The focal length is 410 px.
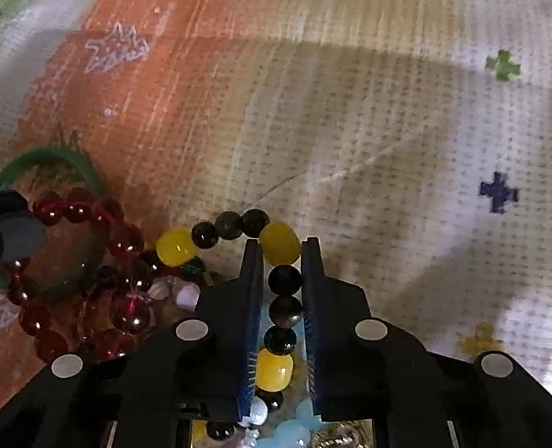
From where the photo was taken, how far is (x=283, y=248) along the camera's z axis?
0.12 metres

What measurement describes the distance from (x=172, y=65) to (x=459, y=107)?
0.13 metres

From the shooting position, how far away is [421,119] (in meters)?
0.14

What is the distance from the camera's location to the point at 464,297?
0.12 metres

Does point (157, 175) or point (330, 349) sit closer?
point (330, 349)

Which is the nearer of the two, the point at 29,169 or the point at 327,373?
the point at 327,373

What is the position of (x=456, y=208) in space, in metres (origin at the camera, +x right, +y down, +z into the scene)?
(0.063, -0.004, 0.132)

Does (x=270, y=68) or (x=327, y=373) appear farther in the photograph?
(x=270, y=68)

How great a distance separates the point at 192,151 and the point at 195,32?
6.7cm

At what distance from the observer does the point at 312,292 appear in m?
0.10

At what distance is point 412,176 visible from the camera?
0.454ft

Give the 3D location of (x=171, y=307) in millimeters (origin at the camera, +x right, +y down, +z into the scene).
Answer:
(-36, 30, 136)

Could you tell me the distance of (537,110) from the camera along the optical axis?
0.13 meters

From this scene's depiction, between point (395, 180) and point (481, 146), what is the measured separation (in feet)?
0.12

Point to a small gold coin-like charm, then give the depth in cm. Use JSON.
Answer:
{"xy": [343, 445], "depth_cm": 11.8}

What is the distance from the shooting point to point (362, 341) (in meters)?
0.08

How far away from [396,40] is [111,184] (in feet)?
0.45

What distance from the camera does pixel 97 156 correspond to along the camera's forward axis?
0.17 meters
